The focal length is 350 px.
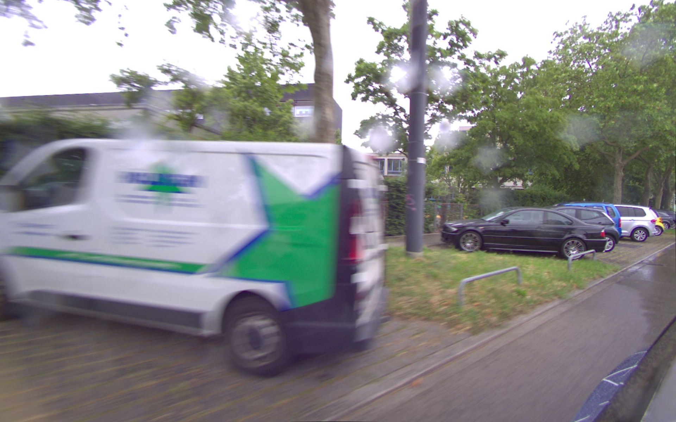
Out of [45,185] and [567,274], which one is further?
[567,274]

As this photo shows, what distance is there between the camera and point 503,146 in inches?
760

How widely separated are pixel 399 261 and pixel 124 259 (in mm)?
5363

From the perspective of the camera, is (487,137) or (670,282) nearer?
(670,282)

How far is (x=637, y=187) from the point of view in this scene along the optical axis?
145ft

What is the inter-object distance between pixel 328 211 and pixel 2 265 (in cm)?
348

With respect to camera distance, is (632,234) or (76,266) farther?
(632,234)

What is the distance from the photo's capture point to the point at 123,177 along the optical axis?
3208 millimetres

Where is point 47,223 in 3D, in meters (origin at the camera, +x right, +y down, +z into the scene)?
(-2.78, 0.16, 3.39)

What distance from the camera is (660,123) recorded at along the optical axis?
57.8 ft

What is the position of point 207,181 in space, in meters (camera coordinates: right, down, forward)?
(-1.07, -0.20, 2.97)

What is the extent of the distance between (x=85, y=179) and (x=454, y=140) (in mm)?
22006

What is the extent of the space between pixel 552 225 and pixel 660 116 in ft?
45.7

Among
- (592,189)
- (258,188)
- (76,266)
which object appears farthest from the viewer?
(592,189)

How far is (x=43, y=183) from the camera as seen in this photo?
136 inches

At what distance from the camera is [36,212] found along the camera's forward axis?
344cm

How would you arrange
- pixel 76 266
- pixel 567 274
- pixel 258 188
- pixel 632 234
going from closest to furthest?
pixel 258 188, pixel 76 266, pixel 567 274, pixel 632 234

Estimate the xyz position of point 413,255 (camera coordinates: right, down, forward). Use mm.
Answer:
(1805, 1053, 7928)

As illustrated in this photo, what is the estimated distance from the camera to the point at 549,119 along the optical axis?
56.5ft

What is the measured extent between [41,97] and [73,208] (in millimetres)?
4752

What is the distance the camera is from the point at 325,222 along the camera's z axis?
2.73 meters

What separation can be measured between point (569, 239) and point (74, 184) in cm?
1102

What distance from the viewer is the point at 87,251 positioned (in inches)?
129
